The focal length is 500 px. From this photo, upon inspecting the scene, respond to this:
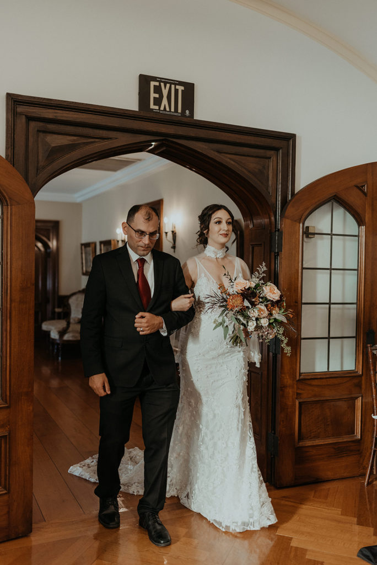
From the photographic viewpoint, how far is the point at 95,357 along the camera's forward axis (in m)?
2.98

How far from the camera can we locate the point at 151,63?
3.39m

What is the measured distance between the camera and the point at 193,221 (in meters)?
6.52

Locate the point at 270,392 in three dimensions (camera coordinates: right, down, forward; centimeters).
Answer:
(63, 85, 388)

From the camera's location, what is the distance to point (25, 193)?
2.96 m

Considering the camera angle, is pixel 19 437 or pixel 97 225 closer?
pixel 19 437

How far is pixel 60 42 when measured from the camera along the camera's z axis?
3137 millimetres

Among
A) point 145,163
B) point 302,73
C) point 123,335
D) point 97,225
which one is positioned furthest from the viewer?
point 97,225

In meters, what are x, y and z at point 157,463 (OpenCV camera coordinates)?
(-0.19, 1.11, 3.07)

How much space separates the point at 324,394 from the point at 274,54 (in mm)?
2664

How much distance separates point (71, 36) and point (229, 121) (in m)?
1.21

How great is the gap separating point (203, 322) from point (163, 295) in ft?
1.29

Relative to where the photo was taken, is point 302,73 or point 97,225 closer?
point 302,73

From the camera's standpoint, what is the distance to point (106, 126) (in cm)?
326

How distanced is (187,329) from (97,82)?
5.67 feet

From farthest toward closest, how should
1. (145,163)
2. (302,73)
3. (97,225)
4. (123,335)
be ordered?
(97,225) → (145,163) → (302,73) → (123,335)

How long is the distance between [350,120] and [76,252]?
848cm

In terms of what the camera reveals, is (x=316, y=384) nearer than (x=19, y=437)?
No

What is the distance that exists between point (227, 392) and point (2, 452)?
1.43 meters

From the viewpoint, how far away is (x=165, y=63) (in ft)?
11.3

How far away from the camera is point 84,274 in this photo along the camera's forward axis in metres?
11.3

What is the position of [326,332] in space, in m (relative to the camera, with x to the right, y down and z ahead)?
(1.12, 0.41, 4.06)

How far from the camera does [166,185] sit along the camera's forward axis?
7.32 m
